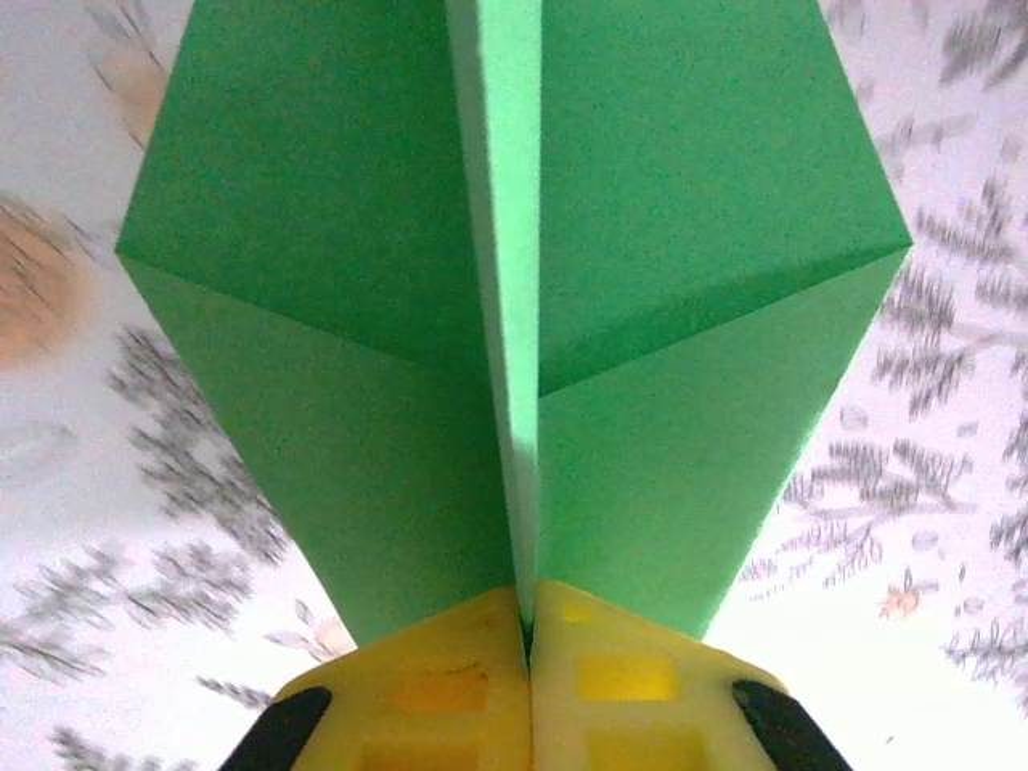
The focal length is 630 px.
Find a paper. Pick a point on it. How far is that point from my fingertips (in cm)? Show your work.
Where the fingertips would meet: at (531, 615), depth: about 9.4 cm
Paper: at (373, 180), depth: about 8.1 cm
Ahead = object depth - fingertip depth = 8.1 - 9.4 = -1.3 cm
Right of the fingertips: about -2.1 cm
Down from the fingertips: about -6.1 cm
Total distance = sqrt(ahead^2 + right^2 + down^2) = sqrt((-1.3)^2 + (-2.1)^2 + (-6.1)^2) = 6.6 cm
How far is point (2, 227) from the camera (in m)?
0.106
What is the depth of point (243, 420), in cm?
8.8
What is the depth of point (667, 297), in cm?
8.3
